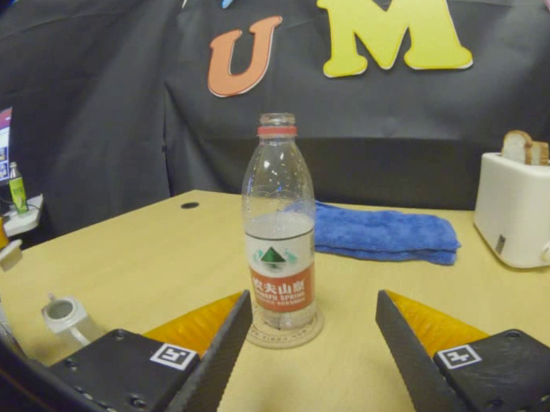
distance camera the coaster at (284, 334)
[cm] approx. 21.5 centimeters
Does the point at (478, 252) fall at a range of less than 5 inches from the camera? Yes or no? no
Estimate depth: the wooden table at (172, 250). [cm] approx. 43.7 centimeters
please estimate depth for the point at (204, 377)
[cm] approx. 6.7 centimeters
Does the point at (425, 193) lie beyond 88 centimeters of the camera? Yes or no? no
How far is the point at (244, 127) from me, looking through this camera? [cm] approx. 77.2 centimeters
